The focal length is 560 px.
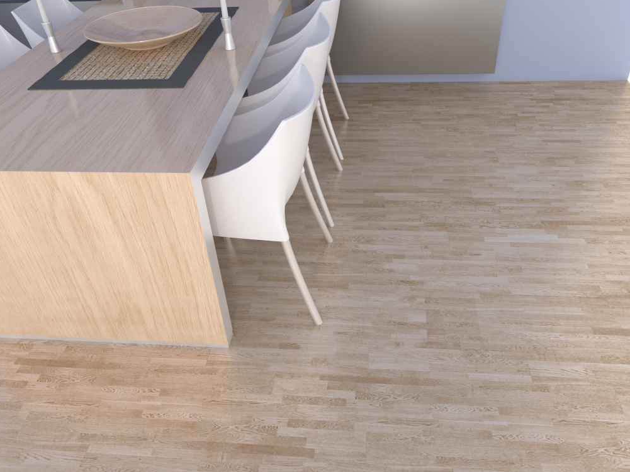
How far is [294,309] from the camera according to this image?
6.87ft

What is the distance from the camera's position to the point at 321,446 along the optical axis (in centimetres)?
164

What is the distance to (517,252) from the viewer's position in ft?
7.49

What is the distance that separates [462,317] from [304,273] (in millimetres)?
639

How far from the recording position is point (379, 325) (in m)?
2.01

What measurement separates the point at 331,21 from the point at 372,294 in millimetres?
1347

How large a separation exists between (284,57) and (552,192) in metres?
1.39

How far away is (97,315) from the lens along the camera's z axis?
1.93 metres

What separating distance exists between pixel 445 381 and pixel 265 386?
1.91 feet

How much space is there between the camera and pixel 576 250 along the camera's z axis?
227 cm

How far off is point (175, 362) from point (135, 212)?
586 millimetres

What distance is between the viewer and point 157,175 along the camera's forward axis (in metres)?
1.54

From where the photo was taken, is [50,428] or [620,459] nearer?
[620,459]

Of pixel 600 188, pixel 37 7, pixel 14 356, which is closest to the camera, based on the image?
pixel 14 356

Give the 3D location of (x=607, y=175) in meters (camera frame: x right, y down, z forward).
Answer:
(1.42, -0.29, 2.70)

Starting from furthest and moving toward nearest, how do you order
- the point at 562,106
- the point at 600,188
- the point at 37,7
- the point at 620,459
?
the point at 562,106 > the point at 37,7 > the point at 600,188 > the point at 620,459

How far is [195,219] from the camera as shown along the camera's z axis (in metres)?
1.62

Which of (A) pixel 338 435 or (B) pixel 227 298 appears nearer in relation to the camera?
(A) pixel 338 435

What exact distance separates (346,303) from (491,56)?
2.17 metres

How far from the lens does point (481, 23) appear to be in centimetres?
336

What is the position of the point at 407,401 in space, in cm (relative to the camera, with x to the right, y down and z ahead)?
(29, 52, 175)

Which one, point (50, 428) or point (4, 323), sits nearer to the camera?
point (50, 428)

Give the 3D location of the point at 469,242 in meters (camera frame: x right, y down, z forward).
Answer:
(0.65, 0.03, 2.35)
